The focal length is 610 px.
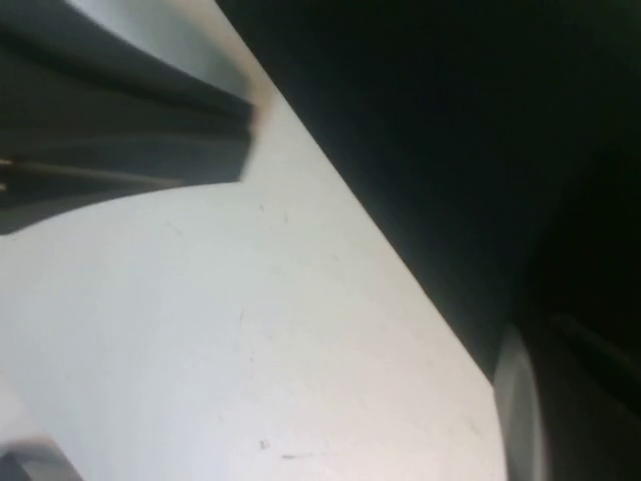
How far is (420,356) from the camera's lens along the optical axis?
0.18 m

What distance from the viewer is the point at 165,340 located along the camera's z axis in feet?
0.81

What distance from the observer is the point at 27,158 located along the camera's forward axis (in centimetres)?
15.5

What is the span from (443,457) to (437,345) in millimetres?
36

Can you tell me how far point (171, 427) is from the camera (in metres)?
0.26

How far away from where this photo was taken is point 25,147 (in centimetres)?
15.4

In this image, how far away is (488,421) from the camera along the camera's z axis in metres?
0.18

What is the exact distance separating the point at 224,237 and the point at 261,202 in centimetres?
2.3

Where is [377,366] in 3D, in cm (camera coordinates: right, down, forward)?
(1.8, 3.6, 19.2)

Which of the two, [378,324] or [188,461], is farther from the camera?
[188,461]

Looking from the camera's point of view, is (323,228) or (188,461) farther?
(188,461)

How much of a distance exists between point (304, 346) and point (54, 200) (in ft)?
0.30

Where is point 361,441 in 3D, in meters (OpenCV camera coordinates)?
(0.014, 0.063, 0.203)

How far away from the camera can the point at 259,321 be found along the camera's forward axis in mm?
215

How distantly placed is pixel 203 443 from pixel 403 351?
0.11 meters

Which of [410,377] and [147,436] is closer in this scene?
[410,377]

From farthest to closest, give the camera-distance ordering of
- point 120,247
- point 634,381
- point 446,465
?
point 120,247
point 446,465
point 634,381

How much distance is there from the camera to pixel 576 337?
106 mm

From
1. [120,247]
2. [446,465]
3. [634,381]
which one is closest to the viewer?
[634,381]

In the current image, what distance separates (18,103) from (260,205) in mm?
77

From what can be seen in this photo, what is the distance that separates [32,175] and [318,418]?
119 millimetres

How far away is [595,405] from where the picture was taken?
0.08 metres

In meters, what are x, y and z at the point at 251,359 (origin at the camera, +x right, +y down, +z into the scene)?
(-0.024, 0.039, 0.223)
